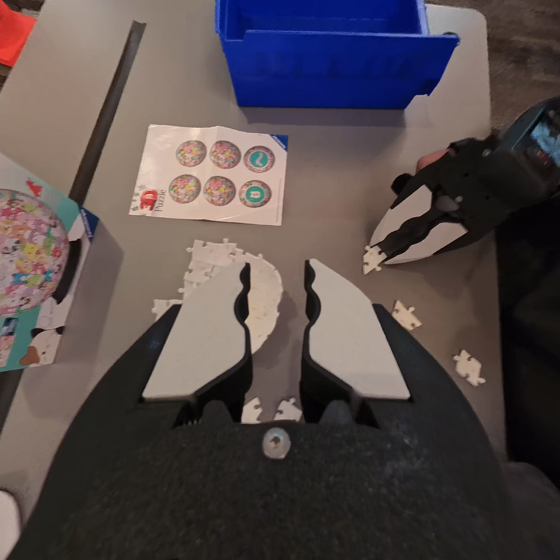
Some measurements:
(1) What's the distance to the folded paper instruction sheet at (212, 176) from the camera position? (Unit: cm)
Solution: 33.5cm or so.
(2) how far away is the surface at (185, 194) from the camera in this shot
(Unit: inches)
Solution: Close to 13.1in.
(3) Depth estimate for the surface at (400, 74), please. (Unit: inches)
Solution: The camera is 12.4in from the surface at (400, 74).
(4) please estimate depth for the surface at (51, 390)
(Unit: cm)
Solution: Close to 27.5cm.
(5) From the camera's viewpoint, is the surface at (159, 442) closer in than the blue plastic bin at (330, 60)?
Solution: yes
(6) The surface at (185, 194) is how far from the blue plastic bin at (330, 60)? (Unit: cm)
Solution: approx 25.4cm
